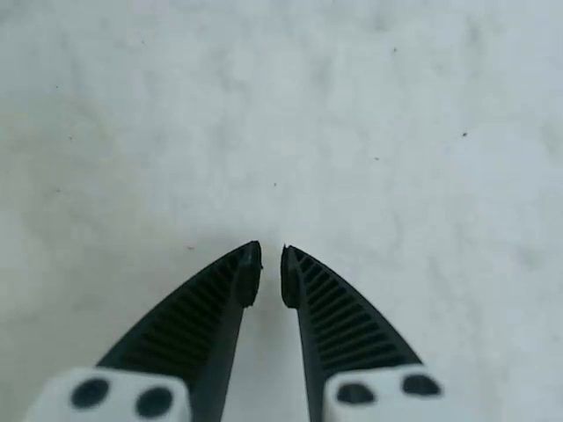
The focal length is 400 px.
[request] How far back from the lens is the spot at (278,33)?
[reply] about 16.0 cm
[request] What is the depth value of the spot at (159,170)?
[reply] about 16.0 cm
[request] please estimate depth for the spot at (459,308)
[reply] about 14.7 cm
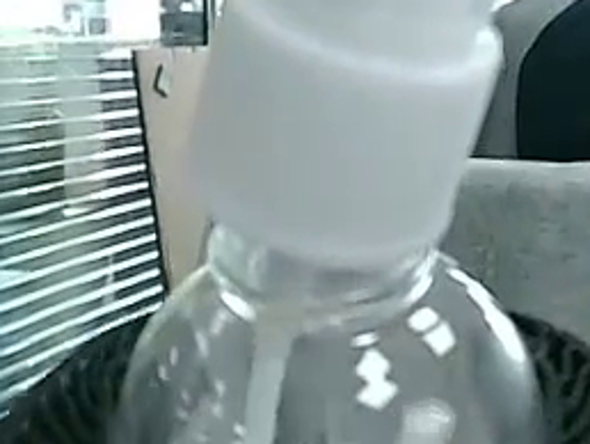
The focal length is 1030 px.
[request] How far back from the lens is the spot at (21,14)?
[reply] about 116.1 cm
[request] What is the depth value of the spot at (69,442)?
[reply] about 10.8 cm
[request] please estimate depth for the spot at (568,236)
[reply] about 45.6 cm
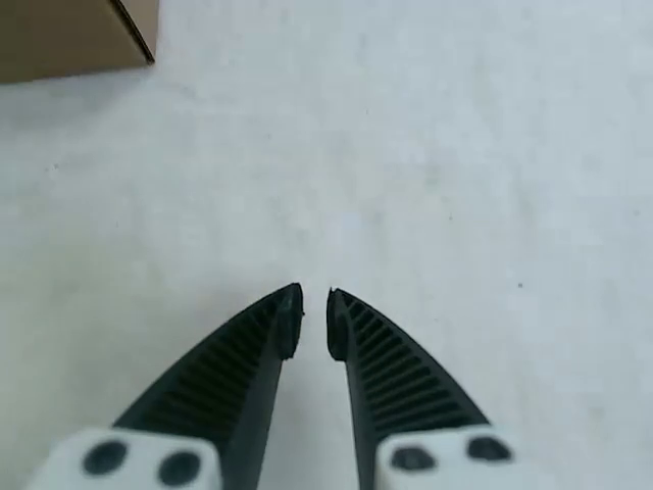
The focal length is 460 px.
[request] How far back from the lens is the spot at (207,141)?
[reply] about 19.4 cm
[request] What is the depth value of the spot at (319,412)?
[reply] about 15.7 cm
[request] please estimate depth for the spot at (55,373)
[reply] about 17.2 cm
